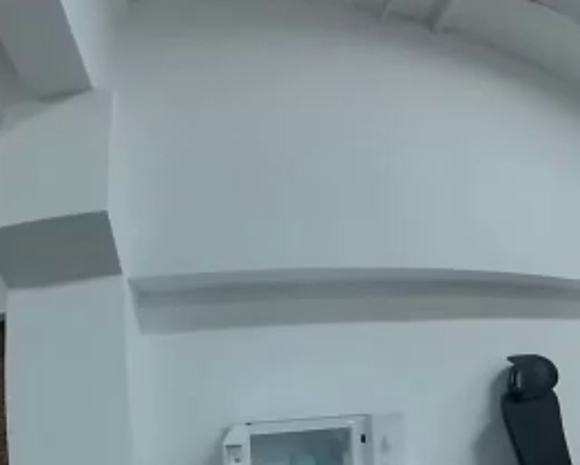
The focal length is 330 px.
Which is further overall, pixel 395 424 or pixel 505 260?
pixel 505 260

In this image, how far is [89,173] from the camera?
88.4 centimetres

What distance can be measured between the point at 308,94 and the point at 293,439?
128.2 centimetres

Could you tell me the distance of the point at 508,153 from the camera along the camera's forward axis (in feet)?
5.195

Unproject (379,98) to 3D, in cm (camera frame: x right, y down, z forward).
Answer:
(38.4, -58.3, 151.7)

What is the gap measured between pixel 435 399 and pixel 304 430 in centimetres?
65.2

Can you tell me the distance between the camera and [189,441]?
87.0 cm

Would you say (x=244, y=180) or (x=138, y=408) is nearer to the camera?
(x=138, y=408)

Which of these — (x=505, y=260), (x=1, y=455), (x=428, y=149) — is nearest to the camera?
(x=1, y=455)

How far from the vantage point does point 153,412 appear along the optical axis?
89.0cm

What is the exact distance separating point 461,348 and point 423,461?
464mm

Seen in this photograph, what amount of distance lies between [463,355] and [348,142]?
920 mm

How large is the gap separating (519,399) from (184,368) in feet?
4.032

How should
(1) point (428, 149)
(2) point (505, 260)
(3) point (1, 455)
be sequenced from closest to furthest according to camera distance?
(3) point (1, 455), (2) point (505, 260), (1) point (428, 149)

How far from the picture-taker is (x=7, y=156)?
2.879 feet

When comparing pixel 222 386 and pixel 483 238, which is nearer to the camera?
pixel 222 386

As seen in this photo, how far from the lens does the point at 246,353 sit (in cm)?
104.6

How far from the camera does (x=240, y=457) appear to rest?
0.393m

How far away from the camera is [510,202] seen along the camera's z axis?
143.2 centimetres

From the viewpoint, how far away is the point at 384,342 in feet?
3.829

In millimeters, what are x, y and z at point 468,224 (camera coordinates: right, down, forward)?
(686, -61, 1305)

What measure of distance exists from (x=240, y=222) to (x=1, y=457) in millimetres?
1144

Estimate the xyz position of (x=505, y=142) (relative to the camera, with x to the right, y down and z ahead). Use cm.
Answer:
(103.4, -48.8, 161.9)
